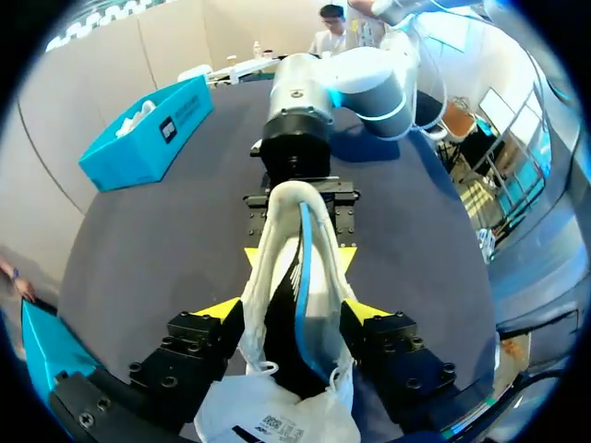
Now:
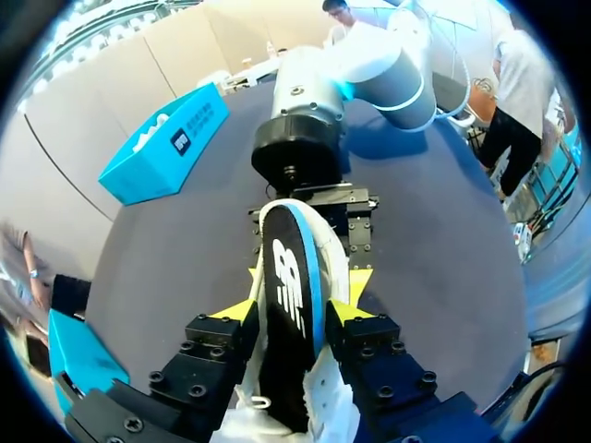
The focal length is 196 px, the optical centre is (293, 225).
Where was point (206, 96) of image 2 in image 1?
[196, 88]
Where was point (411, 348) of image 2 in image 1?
hidden
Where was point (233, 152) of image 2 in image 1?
[218, 145]
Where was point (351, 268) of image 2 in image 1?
[339, 246]
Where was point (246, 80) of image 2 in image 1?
[228, 77]
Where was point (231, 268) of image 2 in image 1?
[219, 252]
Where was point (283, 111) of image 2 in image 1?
[283, 110]
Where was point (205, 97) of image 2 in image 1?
[195, 88]
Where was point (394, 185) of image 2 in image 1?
[370, 185]
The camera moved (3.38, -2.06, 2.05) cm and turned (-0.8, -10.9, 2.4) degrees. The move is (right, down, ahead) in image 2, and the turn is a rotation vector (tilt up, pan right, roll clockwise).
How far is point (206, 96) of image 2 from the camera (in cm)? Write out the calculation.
In image 1: (196, 88)
Lens distortion: too large to triangulate
Depth ≈ 43.5 cm
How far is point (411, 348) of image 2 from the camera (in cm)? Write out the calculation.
In image 1: hidden, so can't triangulate
Depth ≈ 14.8 cm
